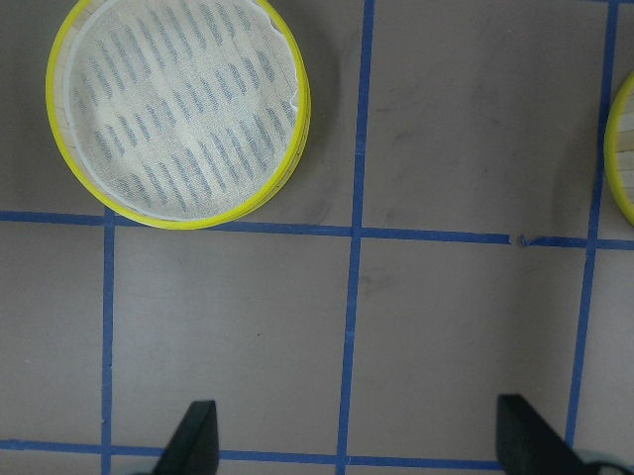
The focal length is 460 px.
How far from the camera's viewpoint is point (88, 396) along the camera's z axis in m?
0.46

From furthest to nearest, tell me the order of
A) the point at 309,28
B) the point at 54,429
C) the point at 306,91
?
the point at 54,429, the point at 309,28, the point at 306,91

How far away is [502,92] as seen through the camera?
17.51 inches

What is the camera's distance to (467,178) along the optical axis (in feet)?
1.48

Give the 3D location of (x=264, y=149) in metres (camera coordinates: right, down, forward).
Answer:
(-0.054, -0.077, 0.416)

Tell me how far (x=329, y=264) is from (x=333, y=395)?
0.14 m

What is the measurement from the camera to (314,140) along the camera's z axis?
0.45 m

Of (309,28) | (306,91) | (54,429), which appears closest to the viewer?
(306,91)

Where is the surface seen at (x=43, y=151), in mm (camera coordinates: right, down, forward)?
(-271, -80, 442)

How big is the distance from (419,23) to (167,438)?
484mm

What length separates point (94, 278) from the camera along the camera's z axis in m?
0.45

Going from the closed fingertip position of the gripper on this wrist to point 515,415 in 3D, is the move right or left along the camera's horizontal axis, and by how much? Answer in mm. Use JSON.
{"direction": "right", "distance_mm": 45}

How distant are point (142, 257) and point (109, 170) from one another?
9.0 centimetres

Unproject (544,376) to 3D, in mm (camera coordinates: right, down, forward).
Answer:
(227, 146, 468)

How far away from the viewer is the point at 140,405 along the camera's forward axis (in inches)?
18.30

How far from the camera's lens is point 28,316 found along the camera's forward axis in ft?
1.50

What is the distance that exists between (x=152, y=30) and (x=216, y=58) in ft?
0.20

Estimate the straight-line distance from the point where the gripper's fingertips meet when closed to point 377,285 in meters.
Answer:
0.30

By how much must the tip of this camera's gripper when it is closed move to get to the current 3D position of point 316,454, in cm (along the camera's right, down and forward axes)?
(-1.8, 16.7, 31.2)

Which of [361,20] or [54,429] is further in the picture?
[54,429]

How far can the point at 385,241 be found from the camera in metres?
0.46

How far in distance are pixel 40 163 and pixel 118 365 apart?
21.4 centimetres

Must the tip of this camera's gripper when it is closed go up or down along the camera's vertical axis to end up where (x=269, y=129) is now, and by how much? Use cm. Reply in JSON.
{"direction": "up", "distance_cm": 15.5}

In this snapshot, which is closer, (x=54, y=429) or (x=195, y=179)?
(x=195, y=179)

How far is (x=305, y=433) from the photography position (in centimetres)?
47.0

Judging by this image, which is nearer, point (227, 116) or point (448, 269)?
point (227, 116)

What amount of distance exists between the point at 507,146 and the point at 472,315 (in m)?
0.17
